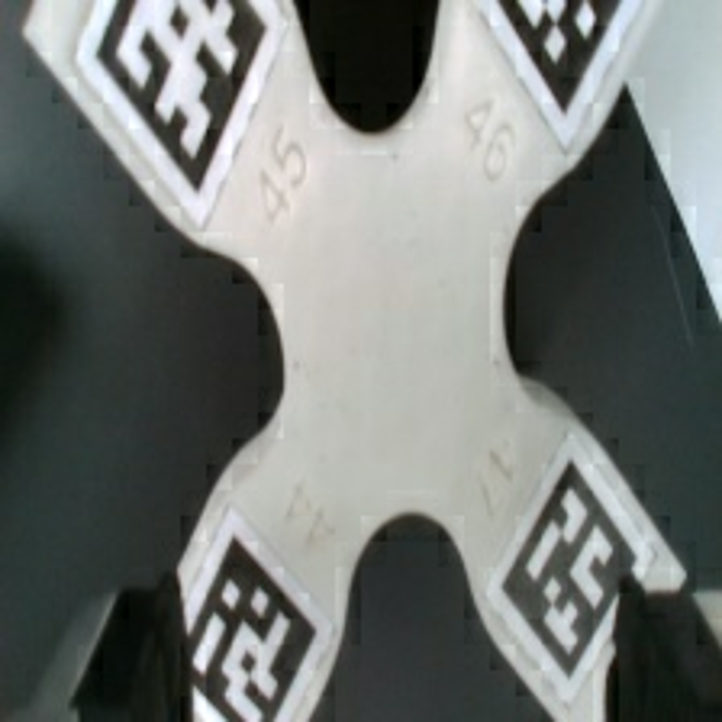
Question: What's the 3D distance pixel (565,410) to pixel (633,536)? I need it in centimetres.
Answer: ~2.0cm.

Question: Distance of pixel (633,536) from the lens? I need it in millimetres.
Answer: ~100mm.

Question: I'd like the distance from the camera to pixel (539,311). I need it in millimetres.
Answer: ~134mm.

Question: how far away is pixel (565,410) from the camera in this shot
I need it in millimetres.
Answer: ~97mm.

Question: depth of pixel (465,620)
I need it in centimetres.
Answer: ~14.7cm.

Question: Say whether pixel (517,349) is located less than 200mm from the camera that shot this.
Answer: Yep.

